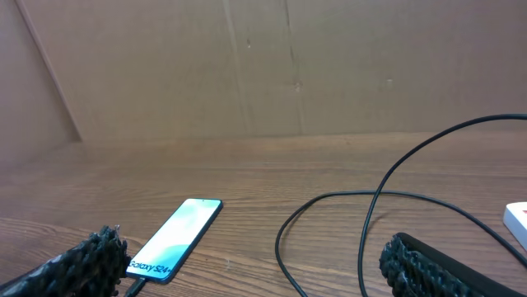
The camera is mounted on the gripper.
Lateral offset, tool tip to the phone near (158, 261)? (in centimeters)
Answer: That's 13.5 centimeters to the left.
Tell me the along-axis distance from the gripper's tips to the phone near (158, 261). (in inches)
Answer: The phone near (158, 261): 7.2 inches.
